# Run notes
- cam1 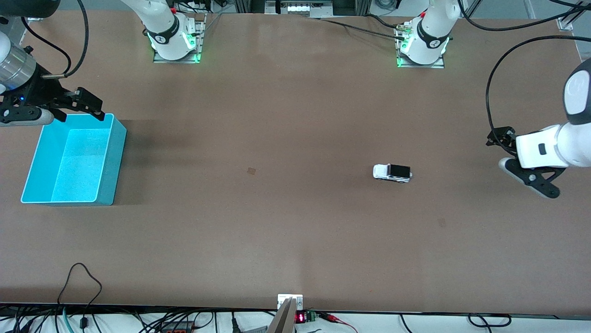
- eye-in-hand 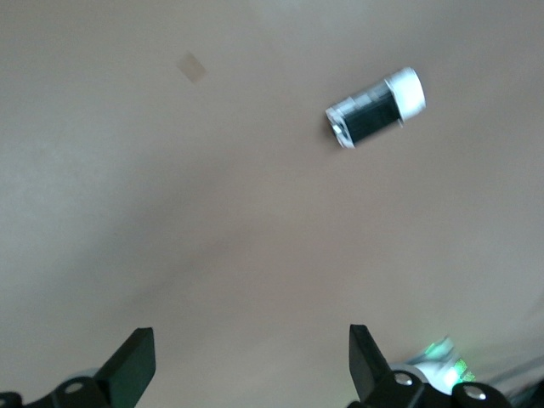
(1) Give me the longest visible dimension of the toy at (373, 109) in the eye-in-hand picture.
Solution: 13.7 cm.
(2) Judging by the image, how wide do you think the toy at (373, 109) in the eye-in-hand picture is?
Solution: 5.9 cm.
